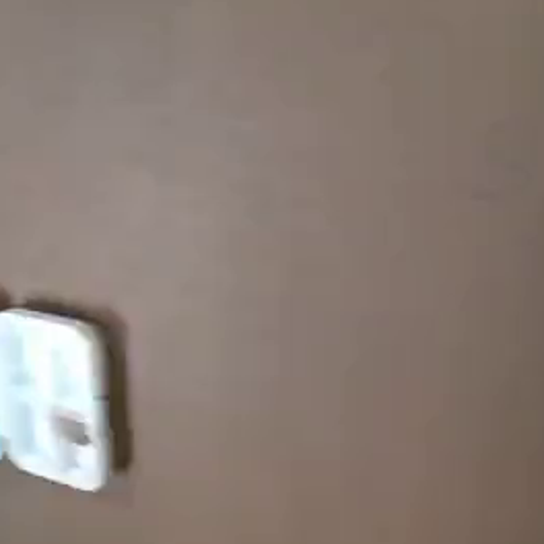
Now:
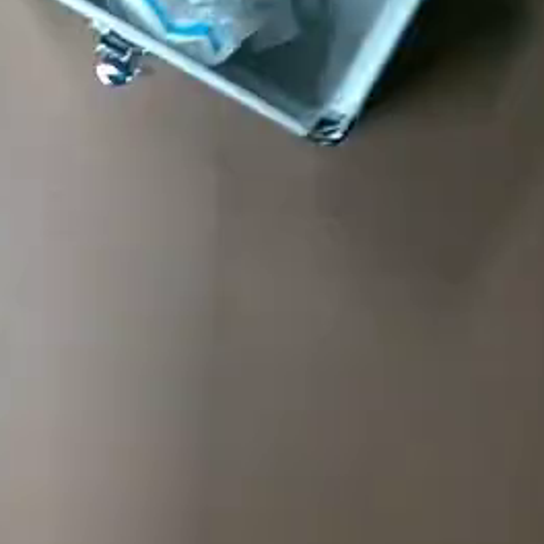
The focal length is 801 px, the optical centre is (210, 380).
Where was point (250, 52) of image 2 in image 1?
out of view
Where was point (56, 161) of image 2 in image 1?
[511, 74]
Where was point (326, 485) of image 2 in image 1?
out of view
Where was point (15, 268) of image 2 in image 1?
[417, 251]
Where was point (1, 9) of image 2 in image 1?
out of view
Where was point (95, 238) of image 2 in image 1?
out of view
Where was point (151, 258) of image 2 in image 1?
out of view
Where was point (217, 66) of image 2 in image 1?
out of view
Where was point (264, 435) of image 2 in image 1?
out of view
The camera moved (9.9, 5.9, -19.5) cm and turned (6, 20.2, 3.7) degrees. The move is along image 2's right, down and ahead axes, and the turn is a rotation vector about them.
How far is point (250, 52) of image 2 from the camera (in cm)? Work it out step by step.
In image 1: out of view, so can't triangulate
Depth ~ 49.4 cm
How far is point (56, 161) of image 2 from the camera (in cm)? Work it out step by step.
In image 1: (511, 74)
Lens distortion: small
Corrected for the turn = (511, 74) rotated by (-6, -20.2, -3.7) degrees = (195, 174)
Parallax in x = 195 - 56 = 139 px
Pixels from centre = 195 - 210 = -15 px
Depth = (focal length * move right - pixels from centre * move ahead) / parallax = (801 * 9.9 - (-15) * (-19.5)) / 139 = (7929.9 - 292.5) / 139 = 7637.4 / 139 = 54.9 cm
